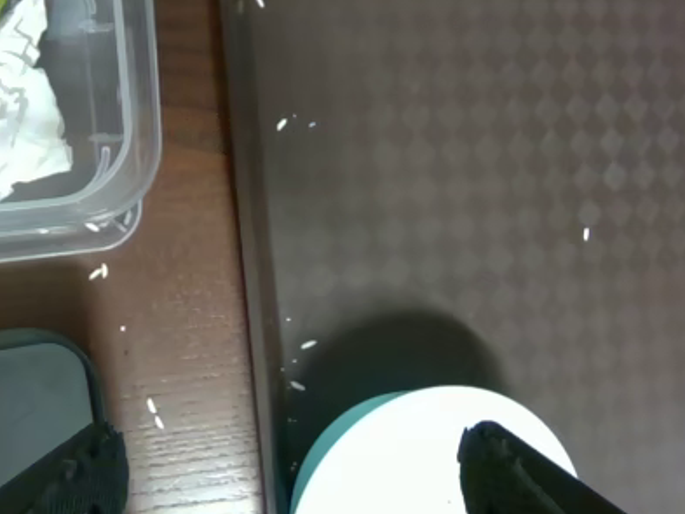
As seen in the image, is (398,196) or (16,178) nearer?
(16,178)

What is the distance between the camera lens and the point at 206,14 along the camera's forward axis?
0.240 m

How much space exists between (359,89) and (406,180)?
1.85 inches

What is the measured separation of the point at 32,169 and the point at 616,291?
276mm

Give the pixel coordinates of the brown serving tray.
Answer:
(515, 145)

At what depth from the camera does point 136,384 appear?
0.226m

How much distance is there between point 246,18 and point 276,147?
0.192 ft

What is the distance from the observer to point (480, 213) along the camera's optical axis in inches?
10.94

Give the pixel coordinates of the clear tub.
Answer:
(142, 129)

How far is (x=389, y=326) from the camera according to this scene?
26.1 cm

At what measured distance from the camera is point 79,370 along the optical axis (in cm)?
21.8

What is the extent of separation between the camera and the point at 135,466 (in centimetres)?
22.4

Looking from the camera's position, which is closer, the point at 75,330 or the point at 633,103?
the point at 75,330

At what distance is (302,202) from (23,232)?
0.115 meters

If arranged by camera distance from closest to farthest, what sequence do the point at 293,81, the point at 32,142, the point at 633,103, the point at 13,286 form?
the point at 32,142 → the point at 13,286 → the point at 293,81 → the point at 633,103

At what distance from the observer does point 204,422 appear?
9.21 inches

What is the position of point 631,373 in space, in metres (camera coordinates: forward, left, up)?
(0.302, -0.146, -0.059)

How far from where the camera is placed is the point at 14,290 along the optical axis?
21.2cm

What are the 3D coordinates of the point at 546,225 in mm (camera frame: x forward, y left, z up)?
(289, -100, 16)
